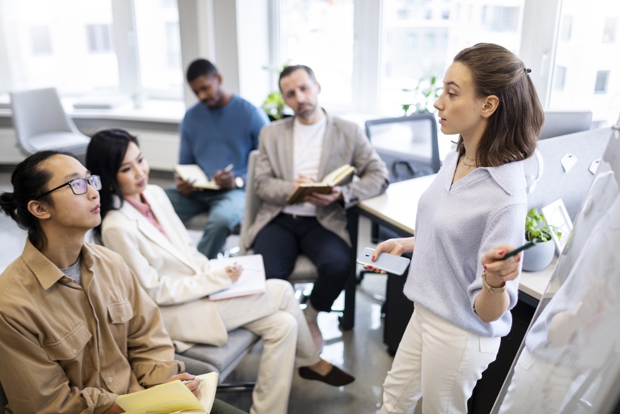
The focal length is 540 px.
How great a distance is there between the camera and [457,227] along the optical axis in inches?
52.6

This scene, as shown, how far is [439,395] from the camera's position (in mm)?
1464

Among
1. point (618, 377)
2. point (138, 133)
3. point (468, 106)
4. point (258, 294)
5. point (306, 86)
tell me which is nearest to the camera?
point (618, 377)

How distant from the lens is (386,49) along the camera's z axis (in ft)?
14.2

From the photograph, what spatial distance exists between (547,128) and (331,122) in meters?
0.98

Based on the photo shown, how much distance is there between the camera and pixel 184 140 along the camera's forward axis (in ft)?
11.1

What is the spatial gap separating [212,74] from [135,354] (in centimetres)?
202

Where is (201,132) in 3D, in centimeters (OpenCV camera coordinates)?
(-67, -46, 334)

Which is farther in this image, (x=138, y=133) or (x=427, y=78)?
(x=138, y=133)

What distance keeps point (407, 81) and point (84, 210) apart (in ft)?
10.8

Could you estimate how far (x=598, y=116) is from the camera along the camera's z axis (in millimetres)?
2961

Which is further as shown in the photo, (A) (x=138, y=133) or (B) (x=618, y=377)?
(A) (x=138, y=133)

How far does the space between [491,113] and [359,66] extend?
326 cm

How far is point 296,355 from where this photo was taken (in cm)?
223

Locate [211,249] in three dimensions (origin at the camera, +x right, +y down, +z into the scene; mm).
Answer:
(-525, 228, 2889)

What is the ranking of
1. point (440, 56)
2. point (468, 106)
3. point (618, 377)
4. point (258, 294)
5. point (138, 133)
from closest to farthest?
point (618, 377)
point (468, 106)
point (258, 294)
point (440, 56)
point (138, 133)

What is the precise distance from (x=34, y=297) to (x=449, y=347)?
1095 mm

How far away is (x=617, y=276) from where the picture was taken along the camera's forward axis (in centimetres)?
85

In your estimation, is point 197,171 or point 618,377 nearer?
point 618,377

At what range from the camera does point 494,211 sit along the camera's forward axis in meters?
1.28

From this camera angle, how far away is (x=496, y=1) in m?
3.59

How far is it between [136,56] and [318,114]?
3357mm

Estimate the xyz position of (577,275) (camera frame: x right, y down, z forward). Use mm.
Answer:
(480, 123, 970)
